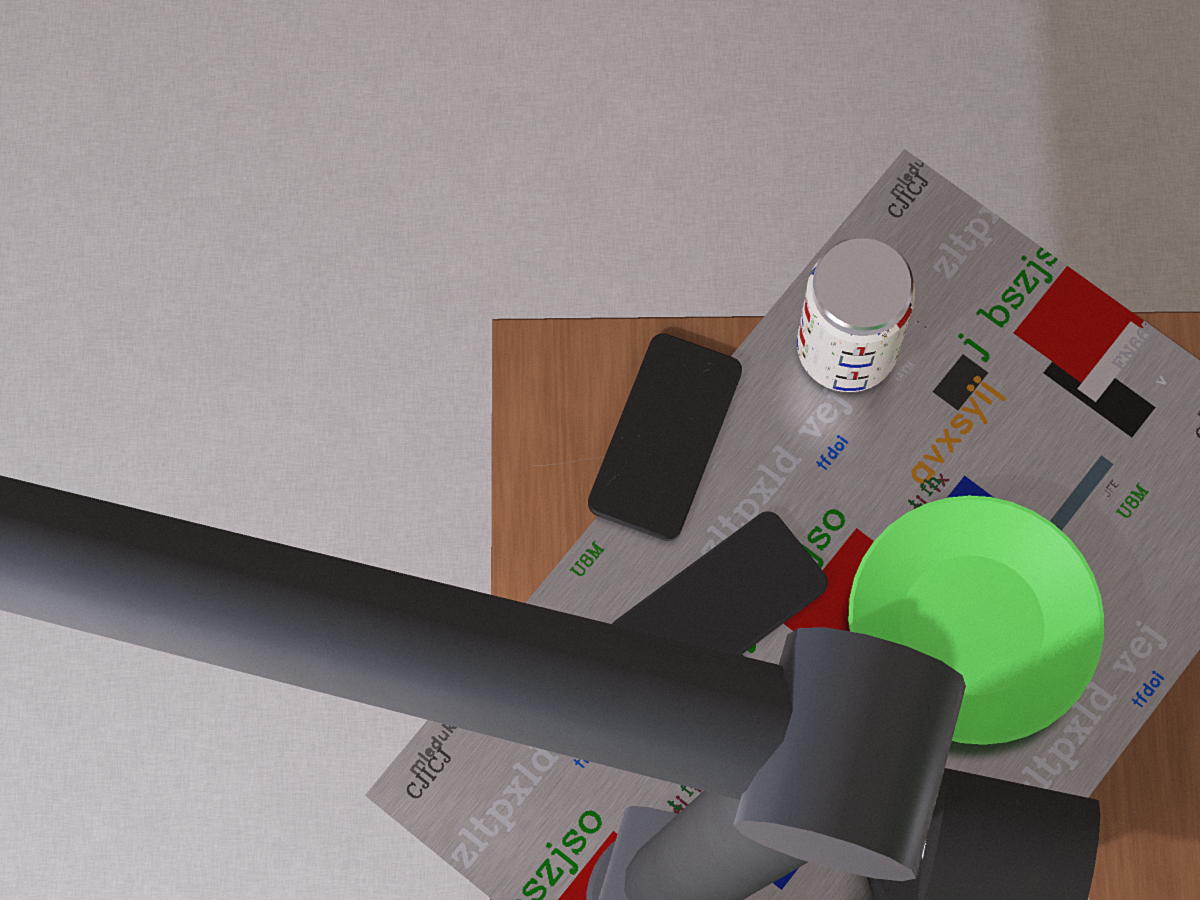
(1) I'd like to know which is nearer the camera: point 773,775 or the jar at 855,314.
Solution: Point 773,775
(2) Of the plate at 987,609 and point 343,308, which one is farther from the camera?
Solution: Point 343,308
(3) Please give distance of the phone at 734,590 from the jar at 855,314. Measure in m.
Solution: 0.23 m
(4) From this vantage point, how far off is the phone at 734,590 in m?
Solution: 1.90 m
